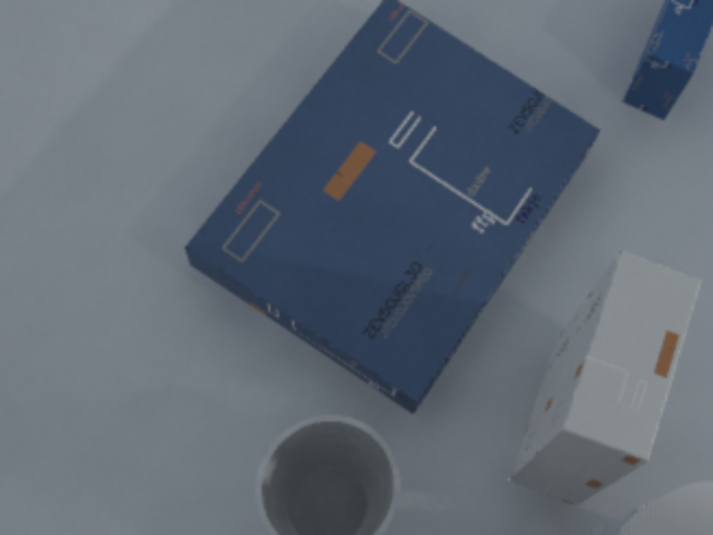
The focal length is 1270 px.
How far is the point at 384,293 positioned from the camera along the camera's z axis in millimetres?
695

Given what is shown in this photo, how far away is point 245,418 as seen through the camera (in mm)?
710

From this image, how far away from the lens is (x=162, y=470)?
70.2 centimetres

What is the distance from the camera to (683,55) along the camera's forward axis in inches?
27.66

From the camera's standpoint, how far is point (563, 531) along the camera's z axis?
2.281ft

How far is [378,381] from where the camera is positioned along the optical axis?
0.692m

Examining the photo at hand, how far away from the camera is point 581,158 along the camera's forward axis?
0.720 metres

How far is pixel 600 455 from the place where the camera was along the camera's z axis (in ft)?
1.834

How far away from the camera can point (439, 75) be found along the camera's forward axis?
0.733m
